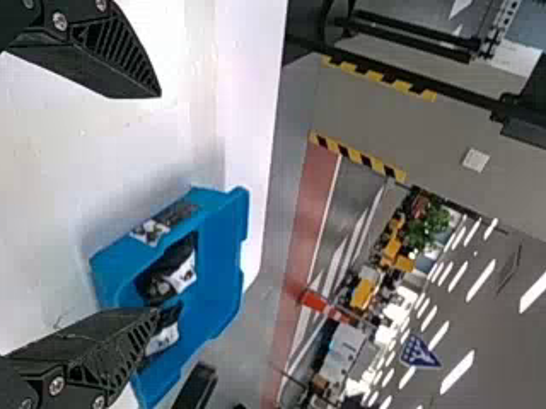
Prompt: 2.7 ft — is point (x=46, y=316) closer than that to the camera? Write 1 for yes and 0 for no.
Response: 1

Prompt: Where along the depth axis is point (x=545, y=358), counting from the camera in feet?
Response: 11.2 ft

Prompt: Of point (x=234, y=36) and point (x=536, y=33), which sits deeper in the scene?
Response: Point (x=536, y=33)

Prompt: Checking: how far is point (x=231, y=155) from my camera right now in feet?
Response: 2.0 ft

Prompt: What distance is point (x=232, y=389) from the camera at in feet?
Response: 13.8 ft

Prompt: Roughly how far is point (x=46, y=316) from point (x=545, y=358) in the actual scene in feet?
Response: 14.4 ft

